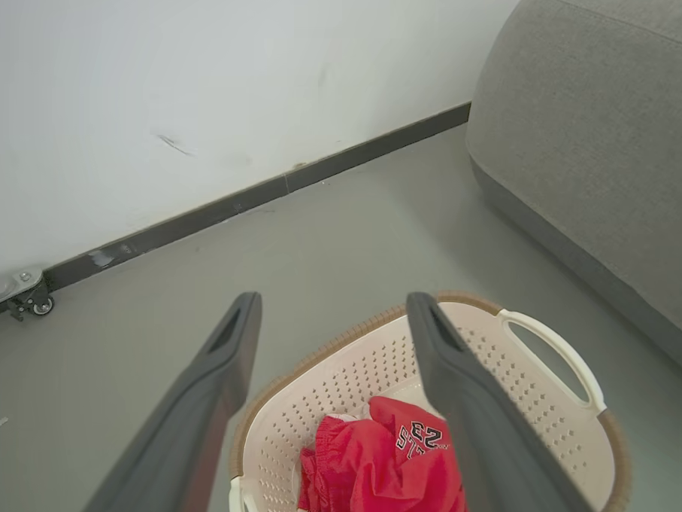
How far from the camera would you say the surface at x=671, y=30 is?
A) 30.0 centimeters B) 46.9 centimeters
A) 30.0 centimeters
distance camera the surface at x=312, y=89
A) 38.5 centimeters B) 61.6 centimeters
B) 61.6 centimeters
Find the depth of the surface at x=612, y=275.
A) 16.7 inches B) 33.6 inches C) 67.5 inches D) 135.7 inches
A) 16.7 inches
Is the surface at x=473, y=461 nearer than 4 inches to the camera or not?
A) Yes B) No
A) Yes
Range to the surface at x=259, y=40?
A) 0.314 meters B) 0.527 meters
B) 0.527 meters
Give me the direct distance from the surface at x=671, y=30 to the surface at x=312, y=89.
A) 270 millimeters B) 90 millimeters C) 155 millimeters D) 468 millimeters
D) 468 millimeters
